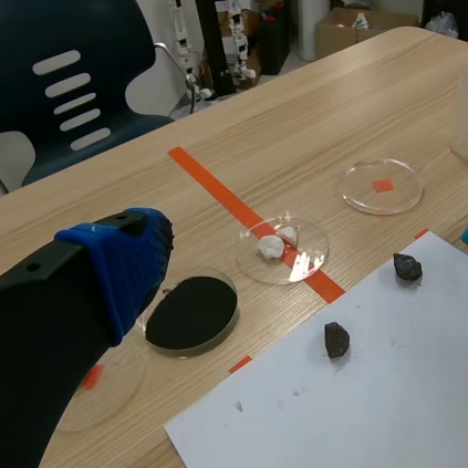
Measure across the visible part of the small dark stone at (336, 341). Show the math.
Real size ~ 2.6 cm
Endpoints: (336, 323), (336, 357)
Apparent size = 357 - 323 = 34 px
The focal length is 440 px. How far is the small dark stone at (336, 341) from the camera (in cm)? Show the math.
Distance = focal length * real size / apparent size = 440 * 2.6 / 34 = 33.6 cm
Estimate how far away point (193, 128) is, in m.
0.608
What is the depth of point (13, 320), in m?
0.067
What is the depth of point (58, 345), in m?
0.077
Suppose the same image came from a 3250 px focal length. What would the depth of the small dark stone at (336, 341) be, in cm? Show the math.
Distance = focal length * real size / apparent size = 3250 * 2.6 / 34 = 248.5 cm
